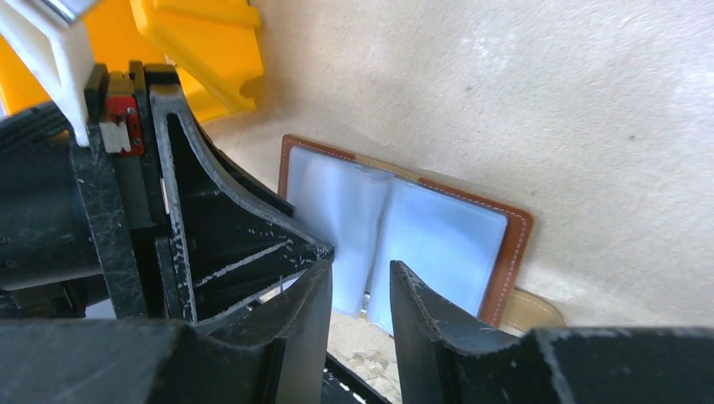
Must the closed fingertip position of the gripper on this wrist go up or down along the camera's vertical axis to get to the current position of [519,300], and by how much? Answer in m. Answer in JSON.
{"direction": "down", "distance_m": 0.020}

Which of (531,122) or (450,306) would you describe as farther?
(531,122)

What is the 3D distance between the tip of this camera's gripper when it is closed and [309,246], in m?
0.049

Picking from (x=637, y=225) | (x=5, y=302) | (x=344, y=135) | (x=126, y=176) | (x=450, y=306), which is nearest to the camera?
(x=450, y=306)

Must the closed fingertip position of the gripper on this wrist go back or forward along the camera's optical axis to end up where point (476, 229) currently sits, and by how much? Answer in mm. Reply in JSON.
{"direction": "forward", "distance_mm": 24}

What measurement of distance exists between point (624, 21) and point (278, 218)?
0.518 ft

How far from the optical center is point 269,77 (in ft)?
0.777

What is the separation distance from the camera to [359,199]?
20.7cm

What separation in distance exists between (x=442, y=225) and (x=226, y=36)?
6.38 inches

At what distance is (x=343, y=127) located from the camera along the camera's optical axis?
214 millimetres

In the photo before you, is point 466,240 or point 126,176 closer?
point 126,176

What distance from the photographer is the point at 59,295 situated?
30.3 cm

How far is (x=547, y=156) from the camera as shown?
0.517 feet

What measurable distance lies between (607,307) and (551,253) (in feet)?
0.104

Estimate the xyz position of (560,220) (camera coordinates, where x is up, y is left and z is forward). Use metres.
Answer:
(-0.006, -0.087, 0.161)

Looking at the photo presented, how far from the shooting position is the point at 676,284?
0.467ft

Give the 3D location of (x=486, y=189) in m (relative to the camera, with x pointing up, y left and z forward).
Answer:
(0.008, -0.059, 0.176)

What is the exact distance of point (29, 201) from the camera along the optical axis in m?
0.117

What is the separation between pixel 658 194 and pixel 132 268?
7.80 inches

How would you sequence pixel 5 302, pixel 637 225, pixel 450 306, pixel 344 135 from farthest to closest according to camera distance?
pixel 5 302
pixel 344 135
pixel 637 225
pixel 450 306

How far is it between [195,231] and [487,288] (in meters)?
0.134

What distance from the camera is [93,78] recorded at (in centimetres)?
12.0

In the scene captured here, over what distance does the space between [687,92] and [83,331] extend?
0.580 feet

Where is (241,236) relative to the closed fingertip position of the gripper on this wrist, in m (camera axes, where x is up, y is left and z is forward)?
(0.013, 0.053, 0.014)

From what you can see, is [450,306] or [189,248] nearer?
[450,306]

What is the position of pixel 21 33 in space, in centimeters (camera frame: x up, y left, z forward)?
(4.4, 8.7, 9.2)

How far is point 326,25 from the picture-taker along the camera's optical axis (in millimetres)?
204
